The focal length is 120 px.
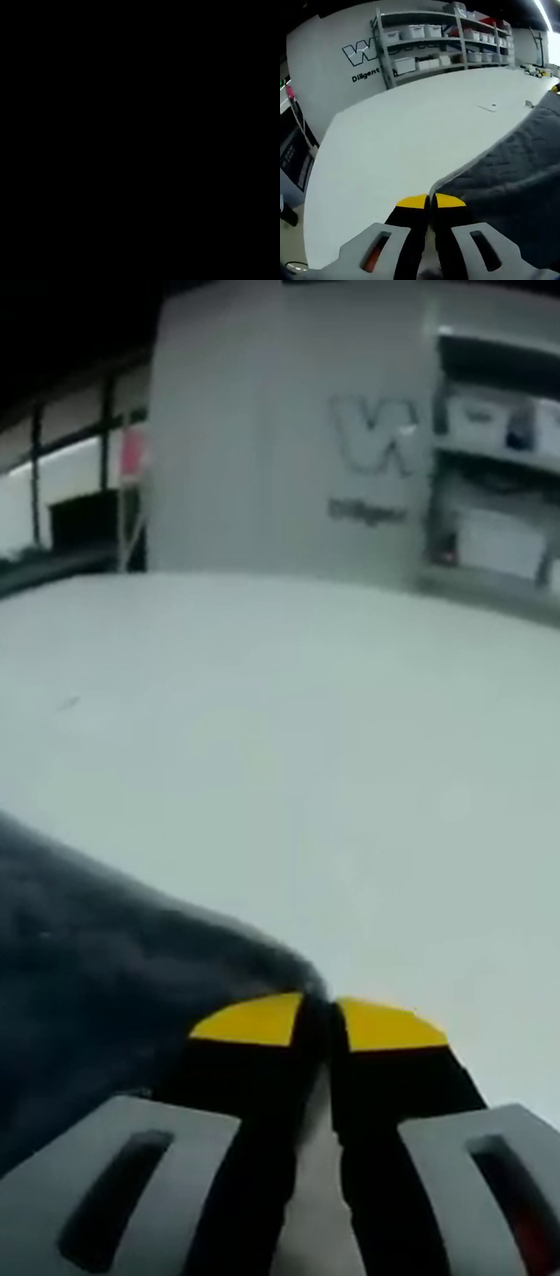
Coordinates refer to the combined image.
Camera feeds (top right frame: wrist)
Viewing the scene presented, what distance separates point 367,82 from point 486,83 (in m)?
2.132

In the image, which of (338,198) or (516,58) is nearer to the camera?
(338,198)

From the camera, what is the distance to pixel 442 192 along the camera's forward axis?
118mm

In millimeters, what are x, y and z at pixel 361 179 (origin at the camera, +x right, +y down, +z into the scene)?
(-89, 60, 166)

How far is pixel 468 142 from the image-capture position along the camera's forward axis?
18.2cm

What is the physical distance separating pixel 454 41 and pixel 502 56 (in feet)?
5.762

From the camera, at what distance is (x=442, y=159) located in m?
0.167

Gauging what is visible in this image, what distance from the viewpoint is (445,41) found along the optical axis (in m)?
2.190

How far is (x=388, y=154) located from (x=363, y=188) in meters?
0.072

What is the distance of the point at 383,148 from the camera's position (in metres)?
0.220

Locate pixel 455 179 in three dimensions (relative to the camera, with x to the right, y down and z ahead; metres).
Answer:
(0.039, 0.044, 0.128)

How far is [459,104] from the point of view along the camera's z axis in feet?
0.997

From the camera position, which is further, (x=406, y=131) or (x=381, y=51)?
(x=381, y=51)

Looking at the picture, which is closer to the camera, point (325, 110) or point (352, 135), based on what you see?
point (352, 135)

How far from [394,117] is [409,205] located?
10.28 inches

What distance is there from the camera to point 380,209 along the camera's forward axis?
0.123 meters

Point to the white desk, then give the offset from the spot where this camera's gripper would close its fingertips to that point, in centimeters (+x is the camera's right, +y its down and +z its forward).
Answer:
(414, 134), offset (-1.6, -6.0, 10.8)

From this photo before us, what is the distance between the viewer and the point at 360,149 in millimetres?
234
